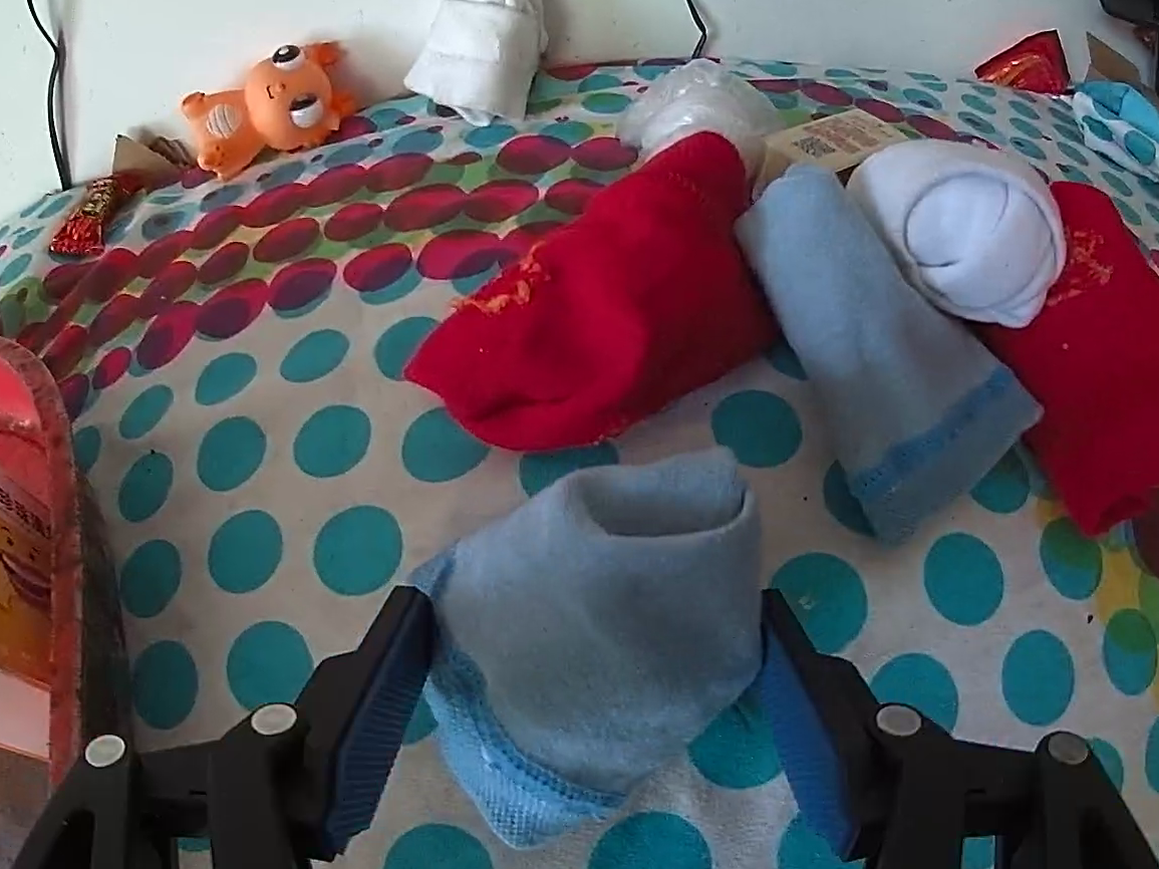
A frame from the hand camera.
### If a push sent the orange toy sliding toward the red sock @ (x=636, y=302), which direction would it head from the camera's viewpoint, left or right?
Right.

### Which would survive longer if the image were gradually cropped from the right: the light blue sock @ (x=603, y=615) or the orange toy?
The orange toy.

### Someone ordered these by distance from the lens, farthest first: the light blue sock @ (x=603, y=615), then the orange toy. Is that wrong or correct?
Wrong.

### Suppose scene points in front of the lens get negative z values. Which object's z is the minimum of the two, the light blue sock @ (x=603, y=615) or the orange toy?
The orange toy.

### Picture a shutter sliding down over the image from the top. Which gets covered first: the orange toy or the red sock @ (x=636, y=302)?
The orange toy.

